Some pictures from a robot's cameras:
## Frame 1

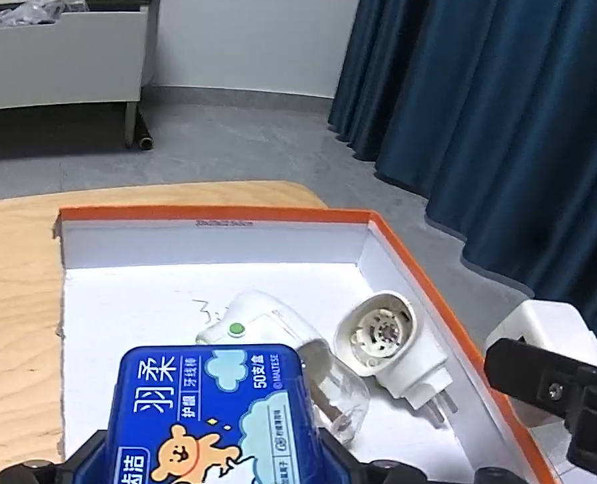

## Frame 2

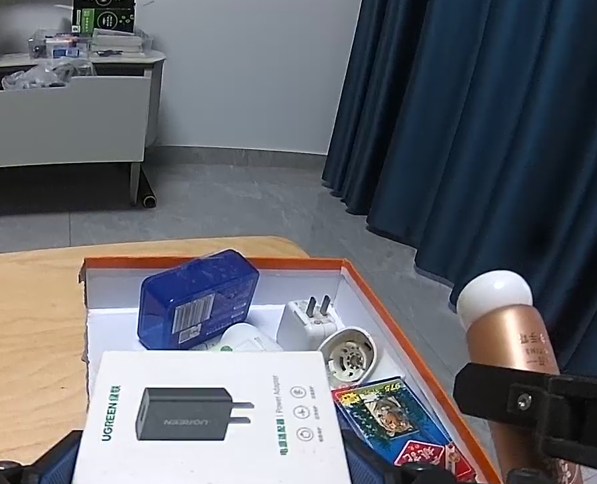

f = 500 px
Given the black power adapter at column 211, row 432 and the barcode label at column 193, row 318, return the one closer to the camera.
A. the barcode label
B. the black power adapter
B.

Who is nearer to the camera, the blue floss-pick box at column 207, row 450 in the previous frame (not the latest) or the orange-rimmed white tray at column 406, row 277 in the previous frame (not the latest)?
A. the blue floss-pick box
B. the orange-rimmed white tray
A.

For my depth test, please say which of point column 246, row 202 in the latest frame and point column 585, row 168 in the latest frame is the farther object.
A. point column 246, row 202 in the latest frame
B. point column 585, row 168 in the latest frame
A.

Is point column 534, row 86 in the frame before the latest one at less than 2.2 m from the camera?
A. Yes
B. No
A.

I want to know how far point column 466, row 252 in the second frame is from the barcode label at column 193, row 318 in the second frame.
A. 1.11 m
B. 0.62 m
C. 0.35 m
A.

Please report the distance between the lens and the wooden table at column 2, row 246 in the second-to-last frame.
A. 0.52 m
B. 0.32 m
B.

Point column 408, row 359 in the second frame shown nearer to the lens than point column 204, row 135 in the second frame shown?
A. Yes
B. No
A.

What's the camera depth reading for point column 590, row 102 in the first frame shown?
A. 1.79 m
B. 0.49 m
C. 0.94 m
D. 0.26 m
C.

